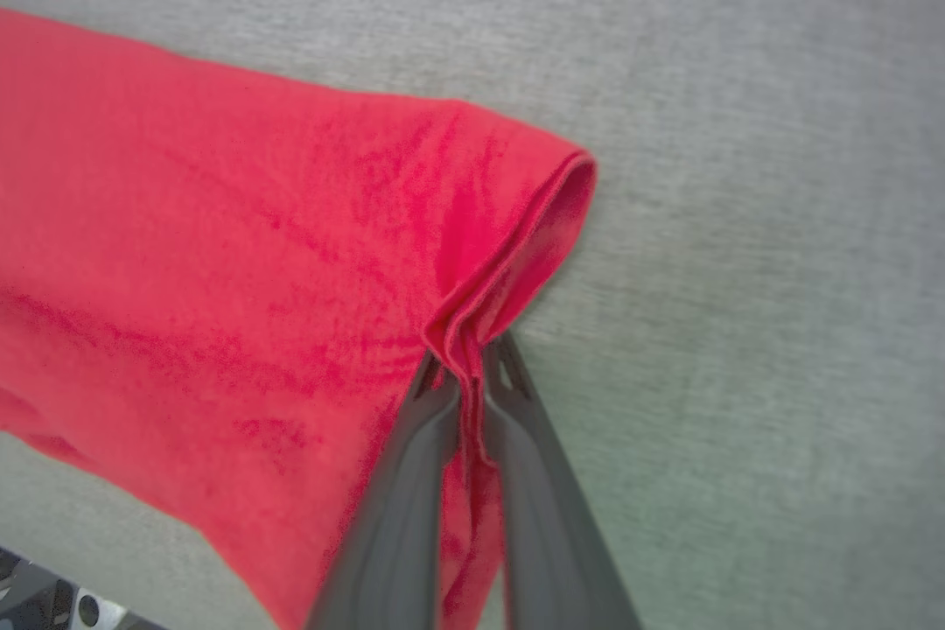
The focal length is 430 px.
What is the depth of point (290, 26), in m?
0.110
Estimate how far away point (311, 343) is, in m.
0.111
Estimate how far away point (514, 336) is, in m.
0.103
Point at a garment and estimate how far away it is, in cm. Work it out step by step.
Location: (210, 234)
Opposite edges: (168, 511), (256, 72)
Size in the image = √((256 - 168)² + (511 - 72)²) = 448 px
Actual size ≈ 12.6 cm
Depth = focal length · actual size / size in the image = 430 · 12.6 / 448 = 12.1 cm
